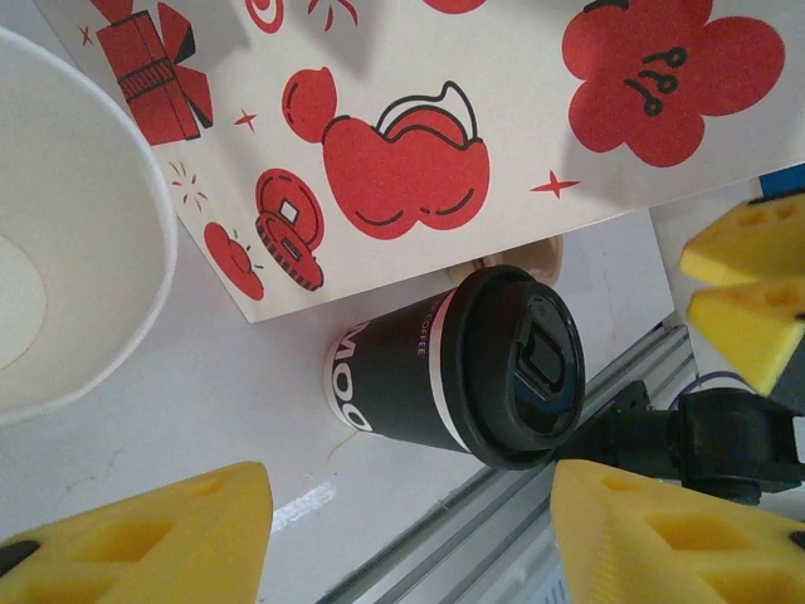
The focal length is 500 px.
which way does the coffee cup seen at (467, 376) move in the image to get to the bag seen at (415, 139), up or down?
up
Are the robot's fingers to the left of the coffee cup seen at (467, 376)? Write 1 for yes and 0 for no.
1
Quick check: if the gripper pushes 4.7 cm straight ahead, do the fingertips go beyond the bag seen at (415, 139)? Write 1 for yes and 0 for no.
0
